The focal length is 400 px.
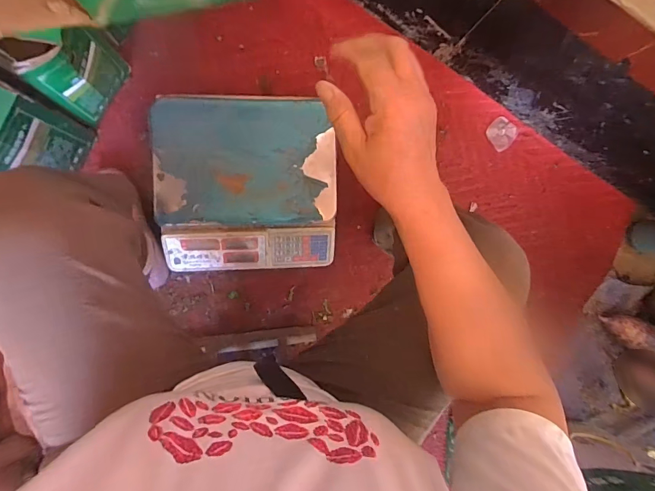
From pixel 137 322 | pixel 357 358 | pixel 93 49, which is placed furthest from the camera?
pixel 93 49

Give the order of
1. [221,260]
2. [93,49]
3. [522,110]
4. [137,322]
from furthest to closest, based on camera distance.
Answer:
1. [522,110]
2. [221,260]
3. [93,49]
4. [137,322]

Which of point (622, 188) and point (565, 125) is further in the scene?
point (622, 188)

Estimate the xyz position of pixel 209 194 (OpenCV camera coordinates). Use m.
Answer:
(-0.209, -0.090, 0.709)

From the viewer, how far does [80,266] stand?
0.363 meters

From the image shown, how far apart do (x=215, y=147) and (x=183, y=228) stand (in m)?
0.155

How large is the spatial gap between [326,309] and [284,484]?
0.563 m

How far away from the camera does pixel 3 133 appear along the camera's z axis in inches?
20.75

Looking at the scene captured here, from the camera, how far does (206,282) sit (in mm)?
801

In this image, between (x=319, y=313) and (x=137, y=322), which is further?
(x=319, y=313)

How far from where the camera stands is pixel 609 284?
0.891m

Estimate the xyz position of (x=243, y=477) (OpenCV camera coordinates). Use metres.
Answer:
(-0.056, 0.154, 0.265)

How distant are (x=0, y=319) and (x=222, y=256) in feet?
1.398

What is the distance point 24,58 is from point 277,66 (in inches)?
16.98

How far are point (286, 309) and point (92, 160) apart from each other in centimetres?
47.2

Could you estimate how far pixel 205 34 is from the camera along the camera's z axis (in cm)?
78.2

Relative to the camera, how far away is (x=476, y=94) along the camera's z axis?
33.69 inches

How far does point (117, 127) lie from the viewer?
785mm

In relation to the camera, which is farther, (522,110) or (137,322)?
(522,110)

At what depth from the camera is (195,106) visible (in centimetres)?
69.6

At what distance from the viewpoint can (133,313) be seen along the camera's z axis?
40.8 centimetres

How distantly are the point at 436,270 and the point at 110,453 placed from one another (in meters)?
0.264

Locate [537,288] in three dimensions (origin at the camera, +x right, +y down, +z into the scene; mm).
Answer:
(488, 100, 929)
